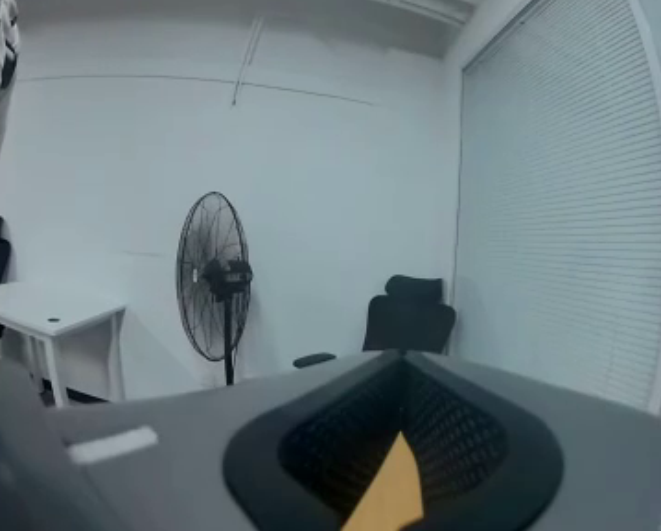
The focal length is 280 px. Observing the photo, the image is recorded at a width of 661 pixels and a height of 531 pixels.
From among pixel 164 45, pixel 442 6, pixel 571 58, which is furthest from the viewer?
pixel 164 45

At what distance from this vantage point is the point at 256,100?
157.9 centimetres

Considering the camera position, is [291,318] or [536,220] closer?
[536,220]

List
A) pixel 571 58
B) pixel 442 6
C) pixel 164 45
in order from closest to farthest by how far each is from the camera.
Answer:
pixel 571 58 < pixel 442 6 < pixel 164 45

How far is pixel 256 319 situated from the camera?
5.586 feet

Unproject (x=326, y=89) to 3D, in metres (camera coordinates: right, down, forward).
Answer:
(-0.068, -1.112, 1.583)

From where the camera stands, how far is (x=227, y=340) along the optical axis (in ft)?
4.784

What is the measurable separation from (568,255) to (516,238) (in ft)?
0.893

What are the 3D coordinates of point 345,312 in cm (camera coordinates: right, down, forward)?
(8.5, 28.7, 172.1)

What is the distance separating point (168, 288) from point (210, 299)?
36.3cm

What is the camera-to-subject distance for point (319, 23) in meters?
1.526

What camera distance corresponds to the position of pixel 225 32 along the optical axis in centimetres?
151.4

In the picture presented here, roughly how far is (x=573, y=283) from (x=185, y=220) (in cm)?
192.0

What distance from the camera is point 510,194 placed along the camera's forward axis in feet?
3.191

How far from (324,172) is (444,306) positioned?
3.458ft

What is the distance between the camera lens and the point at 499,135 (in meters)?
1.028

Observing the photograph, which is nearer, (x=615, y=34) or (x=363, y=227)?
(x=615, y=34)

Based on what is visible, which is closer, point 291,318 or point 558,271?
point 558,271

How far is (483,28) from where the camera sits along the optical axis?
1054 millimetres

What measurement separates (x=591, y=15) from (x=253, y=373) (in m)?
2.372

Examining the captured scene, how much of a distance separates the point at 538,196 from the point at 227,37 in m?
2.097

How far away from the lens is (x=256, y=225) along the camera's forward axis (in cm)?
165.5

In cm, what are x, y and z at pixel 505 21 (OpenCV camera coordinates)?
(77.3, -115.3, 82.7)
